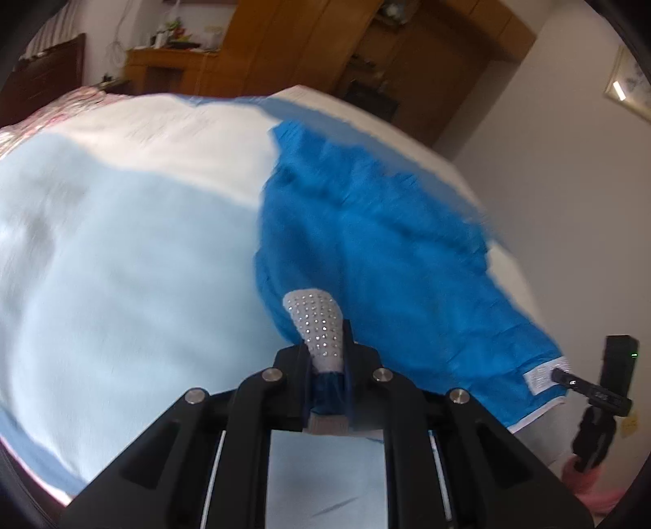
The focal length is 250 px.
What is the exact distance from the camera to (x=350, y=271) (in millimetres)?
283

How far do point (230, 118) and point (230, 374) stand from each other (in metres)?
0.549

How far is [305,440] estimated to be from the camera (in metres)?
0.157

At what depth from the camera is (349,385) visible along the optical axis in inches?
3.07

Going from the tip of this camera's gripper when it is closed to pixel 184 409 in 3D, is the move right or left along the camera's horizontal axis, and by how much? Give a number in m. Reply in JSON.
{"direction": "left", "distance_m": 0.043}

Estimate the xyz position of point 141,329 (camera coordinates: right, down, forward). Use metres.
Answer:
(-0.150, 0.051, 0.157)

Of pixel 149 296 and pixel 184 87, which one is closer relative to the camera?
pixel 149 296

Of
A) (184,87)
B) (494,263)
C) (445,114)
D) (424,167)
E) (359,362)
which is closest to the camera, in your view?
(359,362)

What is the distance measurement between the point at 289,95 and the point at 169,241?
94.7 cm

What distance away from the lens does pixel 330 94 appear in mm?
1776

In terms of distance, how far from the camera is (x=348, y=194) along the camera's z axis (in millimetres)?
388

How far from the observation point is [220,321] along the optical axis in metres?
0.196

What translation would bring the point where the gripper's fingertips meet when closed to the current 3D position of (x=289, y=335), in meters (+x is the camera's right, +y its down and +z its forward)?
(-0.031, 0.023, 0.072)

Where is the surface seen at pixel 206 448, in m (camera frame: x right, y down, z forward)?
(-0.036, 0.054, 0.054)

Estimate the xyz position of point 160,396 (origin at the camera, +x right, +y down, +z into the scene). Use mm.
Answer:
(-120, 94, 133)

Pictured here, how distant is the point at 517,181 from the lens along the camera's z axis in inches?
50.44

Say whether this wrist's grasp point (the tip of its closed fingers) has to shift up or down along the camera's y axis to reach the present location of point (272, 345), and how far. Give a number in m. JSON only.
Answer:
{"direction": "down", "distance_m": 0.032}

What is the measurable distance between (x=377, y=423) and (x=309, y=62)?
7.534 feet

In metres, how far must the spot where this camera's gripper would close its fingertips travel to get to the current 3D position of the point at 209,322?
0.116

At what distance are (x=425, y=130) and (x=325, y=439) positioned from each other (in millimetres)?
3142

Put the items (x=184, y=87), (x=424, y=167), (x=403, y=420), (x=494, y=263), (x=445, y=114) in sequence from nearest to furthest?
(x=403, y=420) < (x=494, y=263) < (x=424, y=167) < (x=184, y=87) < (x=445, y=114)

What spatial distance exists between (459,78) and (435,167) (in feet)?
7.073

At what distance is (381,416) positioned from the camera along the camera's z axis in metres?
0.070

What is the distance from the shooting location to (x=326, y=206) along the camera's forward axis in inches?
14.02

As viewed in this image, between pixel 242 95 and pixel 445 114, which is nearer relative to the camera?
pixel 242 95

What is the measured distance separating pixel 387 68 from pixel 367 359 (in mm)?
2923

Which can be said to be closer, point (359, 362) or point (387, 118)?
point (359, 362)
